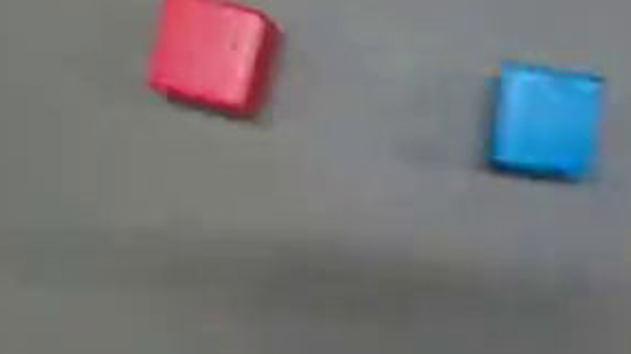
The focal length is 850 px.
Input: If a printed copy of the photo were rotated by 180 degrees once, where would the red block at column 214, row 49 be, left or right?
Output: right
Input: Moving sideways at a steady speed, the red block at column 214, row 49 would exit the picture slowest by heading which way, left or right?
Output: right
